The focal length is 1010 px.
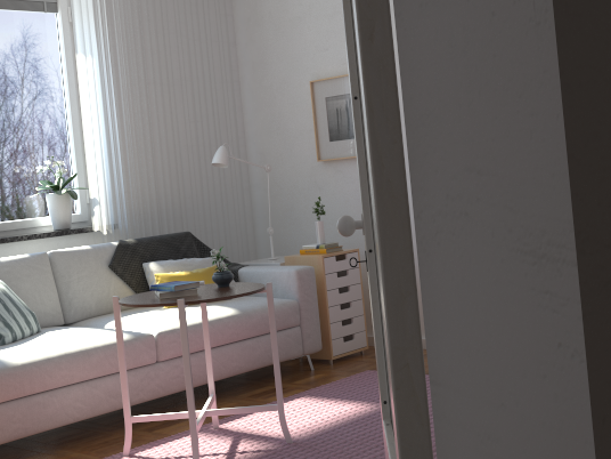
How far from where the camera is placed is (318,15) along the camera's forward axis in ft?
21.3

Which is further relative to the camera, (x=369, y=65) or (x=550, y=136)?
(x=369, y=65)

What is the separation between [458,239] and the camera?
577 millimetres

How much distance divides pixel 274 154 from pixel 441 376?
20.7ft

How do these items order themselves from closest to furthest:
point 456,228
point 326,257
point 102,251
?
point 456,228 < point 102,251 < point 326,257

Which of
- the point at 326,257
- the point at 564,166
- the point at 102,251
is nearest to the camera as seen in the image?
the point at 564,166

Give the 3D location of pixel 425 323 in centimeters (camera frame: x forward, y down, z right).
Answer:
(60, 5, 7)

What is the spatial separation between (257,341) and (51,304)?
43.6 inches

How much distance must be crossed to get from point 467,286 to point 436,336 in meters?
0.04

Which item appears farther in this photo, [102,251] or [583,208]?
[102,251]

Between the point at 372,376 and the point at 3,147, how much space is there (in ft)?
8.25

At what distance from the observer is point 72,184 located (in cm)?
624

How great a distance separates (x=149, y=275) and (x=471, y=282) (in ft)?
17.2

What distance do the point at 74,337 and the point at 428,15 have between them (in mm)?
4417

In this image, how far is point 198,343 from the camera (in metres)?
5.12

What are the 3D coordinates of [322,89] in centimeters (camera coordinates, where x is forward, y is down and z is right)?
(647, -90, 11)

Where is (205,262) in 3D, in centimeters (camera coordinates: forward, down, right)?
(591, 19, -58)

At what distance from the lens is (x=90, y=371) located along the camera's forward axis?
15.1 ft

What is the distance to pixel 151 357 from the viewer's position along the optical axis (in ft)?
16.0

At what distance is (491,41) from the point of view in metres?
0.55

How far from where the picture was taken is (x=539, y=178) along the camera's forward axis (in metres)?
0.54

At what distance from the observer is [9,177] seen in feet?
19.4

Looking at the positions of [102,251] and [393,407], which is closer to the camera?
[393,407]
